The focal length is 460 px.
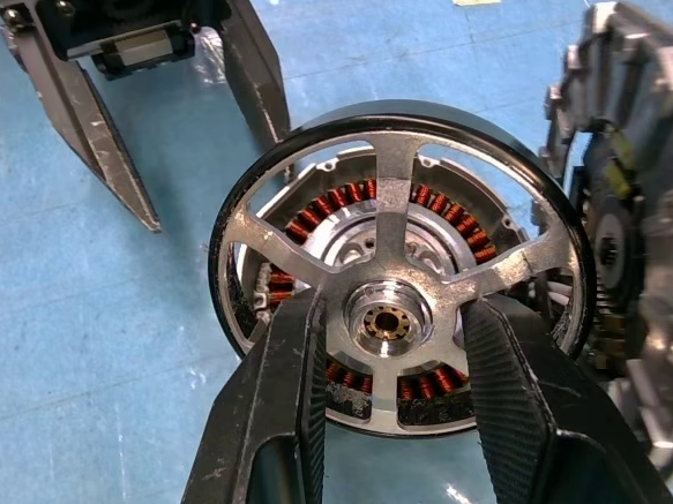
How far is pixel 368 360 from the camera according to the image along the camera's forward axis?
0.105 m

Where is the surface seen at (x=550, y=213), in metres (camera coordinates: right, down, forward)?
(0.042, -0.007, 0.089)

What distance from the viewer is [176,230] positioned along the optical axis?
0.183m

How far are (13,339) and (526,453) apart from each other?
17.6 cm

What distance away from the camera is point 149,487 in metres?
0.148

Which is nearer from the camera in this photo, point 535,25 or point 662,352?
point 662,352

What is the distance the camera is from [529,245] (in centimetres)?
9.3

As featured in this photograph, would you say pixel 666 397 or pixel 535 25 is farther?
pixel 535 25

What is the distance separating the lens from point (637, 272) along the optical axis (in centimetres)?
8.3

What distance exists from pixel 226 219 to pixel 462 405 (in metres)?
0.072

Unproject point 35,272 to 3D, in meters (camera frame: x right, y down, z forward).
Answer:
(-0.115, 0.008, 0.174)

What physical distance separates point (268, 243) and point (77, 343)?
0.350ft

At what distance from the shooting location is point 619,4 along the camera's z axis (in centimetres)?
8.9

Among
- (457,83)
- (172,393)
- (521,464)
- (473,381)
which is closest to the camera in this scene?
(521,464)

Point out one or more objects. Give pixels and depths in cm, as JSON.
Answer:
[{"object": "spoked rotor", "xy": [398, 230], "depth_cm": 9.4}]

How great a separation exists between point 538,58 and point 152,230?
0.208m

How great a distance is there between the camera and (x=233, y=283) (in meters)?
0.111

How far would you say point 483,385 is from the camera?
84 mm
